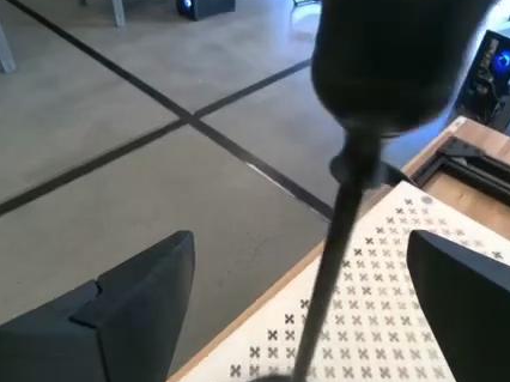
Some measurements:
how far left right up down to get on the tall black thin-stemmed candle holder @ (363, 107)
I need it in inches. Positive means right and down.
[0.3, -1.8]
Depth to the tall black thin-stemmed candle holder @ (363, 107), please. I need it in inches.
2.7
